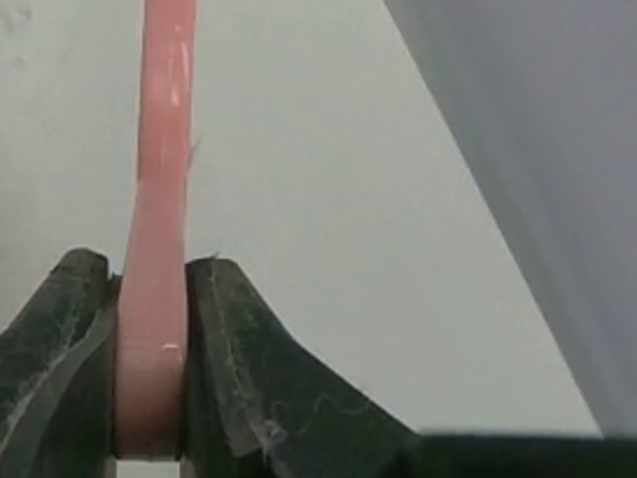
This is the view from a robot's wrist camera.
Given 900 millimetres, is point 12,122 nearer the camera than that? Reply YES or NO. YES.
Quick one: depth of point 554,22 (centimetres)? 54.1 centimetres.
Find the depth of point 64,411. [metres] 0.086 metres.
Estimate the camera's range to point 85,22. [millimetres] 457 millimetres.
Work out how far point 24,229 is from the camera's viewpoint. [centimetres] 43.2 centimetres.
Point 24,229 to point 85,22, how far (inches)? 4.0 inches.
